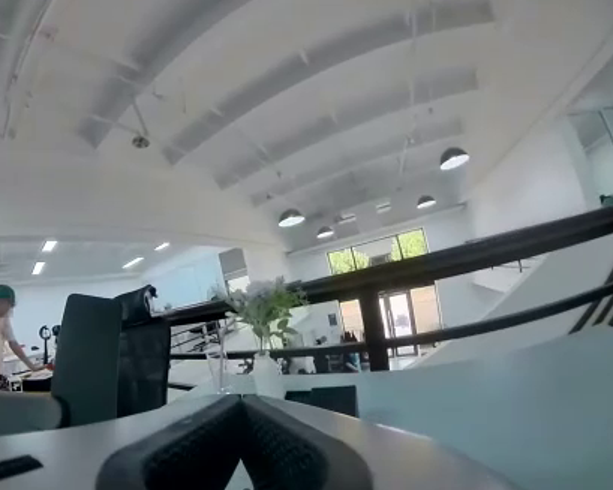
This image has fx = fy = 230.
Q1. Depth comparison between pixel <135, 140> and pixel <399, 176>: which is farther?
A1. pixel <399, 176>

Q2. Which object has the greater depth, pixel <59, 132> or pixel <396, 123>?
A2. pixel <396, 123>

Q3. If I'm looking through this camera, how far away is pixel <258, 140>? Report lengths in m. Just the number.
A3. 4.12

